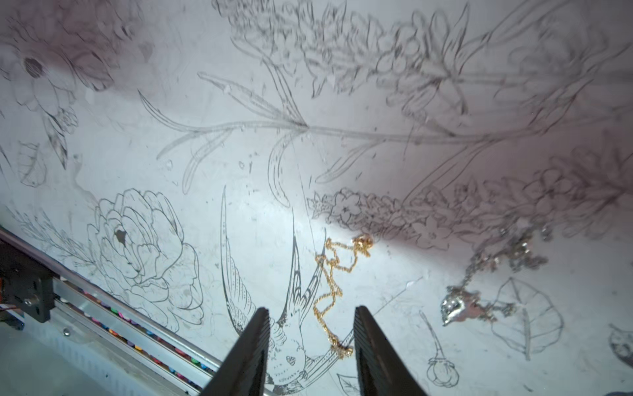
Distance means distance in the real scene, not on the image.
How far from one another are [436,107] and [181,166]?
0.576ft

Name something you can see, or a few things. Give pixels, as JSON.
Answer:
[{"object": "necklace", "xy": [334, 288]}, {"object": "silver chain", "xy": [474, 301]}]

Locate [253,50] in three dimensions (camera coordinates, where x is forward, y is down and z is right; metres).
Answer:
(0.137, -0.082, -0.035)

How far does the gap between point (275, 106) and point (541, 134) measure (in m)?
0.142

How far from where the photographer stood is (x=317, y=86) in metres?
0.131

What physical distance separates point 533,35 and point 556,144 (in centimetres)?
4.9

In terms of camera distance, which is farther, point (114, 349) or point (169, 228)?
point (114, 349)

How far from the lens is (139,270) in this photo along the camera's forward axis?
0.211m

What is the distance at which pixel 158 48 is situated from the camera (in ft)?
0.507

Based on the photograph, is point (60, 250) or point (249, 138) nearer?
point (249, 138)

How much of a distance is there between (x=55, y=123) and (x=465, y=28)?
318 millimetres

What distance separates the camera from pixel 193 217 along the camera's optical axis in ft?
0.583

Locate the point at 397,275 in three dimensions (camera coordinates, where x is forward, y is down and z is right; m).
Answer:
(0.142, 0.048, 0.055)

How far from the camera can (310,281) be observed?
161 mm

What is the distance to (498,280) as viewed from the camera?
127 millimetres

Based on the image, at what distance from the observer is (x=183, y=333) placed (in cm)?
21.4

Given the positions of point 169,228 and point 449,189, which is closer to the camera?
point 449,189

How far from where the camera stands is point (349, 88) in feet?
0.418
